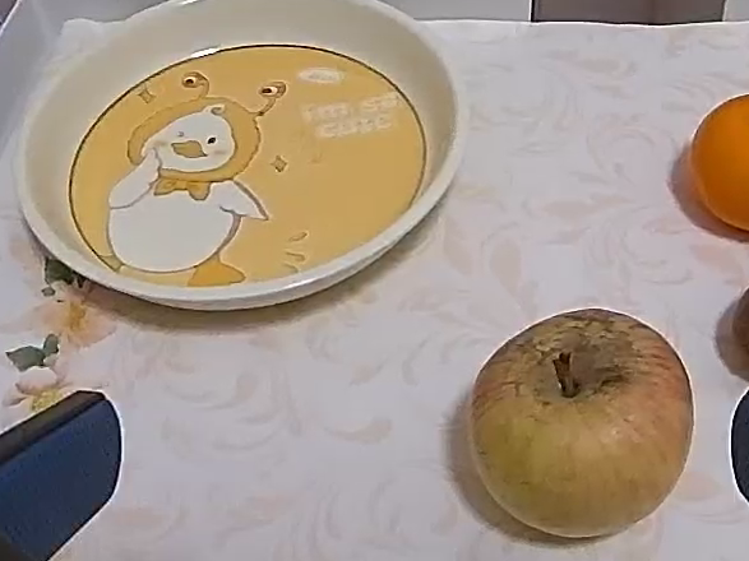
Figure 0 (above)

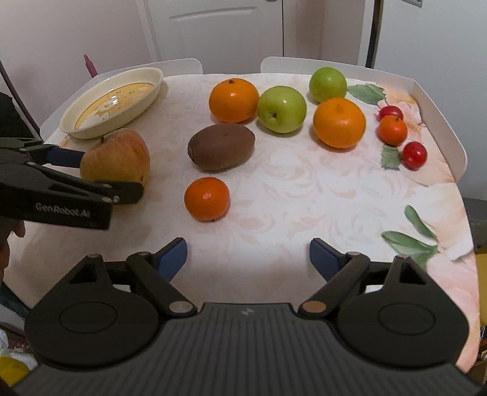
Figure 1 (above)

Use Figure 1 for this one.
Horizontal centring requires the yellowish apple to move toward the right.
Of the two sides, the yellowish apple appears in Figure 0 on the right.
